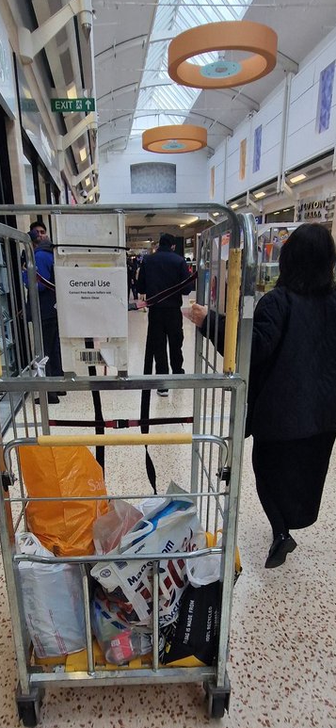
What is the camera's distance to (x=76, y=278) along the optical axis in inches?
42.7

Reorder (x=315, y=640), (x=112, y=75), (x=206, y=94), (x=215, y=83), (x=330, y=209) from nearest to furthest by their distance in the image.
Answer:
(x=315, y=640) → (x=215, y=83) → (x=330, y=209) → (x=112, y=75) → (x=206, y=94)

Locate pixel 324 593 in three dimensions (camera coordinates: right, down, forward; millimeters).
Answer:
(664, 978, 1917)

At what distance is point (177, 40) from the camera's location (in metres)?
6.81

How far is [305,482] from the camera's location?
2.02m

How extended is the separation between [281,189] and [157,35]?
5136 millimetres

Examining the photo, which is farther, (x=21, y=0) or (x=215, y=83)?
(x=215, y=83)

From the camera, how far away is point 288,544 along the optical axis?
6.89 ft

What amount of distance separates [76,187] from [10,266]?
16.1m

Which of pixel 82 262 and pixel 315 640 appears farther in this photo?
pixel 315 640

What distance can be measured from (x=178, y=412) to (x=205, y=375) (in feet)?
10.9

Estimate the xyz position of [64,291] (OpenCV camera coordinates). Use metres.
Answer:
(-0.23, -0.15, 1.09)

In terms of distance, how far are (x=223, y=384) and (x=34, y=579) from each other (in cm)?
76

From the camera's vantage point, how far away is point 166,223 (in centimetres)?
3138

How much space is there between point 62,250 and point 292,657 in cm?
154

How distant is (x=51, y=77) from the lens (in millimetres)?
7124

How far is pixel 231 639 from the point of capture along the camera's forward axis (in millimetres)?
1658

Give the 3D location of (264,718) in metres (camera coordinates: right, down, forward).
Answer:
(0.30, 1.09, 1.34)

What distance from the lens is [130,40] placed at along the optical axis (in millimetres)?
13057

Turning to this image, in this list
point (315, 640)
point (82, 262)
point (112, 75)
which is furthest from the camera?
point (112, 75)

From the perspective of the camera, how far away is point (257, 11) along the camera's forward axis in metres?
11.7

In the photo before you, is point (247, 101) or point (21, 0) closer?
point (21, 0)

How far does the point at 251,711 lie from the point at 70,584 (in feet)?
2.34
